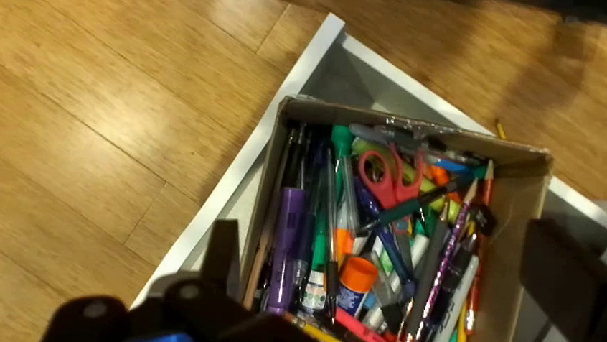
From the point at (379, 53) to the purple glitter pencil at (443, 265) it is 58.2 centimetres.
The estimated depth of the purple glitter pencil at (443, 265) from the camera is 42.7 centimetres.
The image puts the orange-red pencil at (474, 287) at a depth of 43.0 centimetres.
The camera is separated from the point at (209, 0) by 93.7 centimetres.
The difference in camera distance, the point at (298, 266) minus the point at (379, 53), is -55.0 centimetres.
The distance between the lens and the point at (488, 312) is 41.5 centimetres.
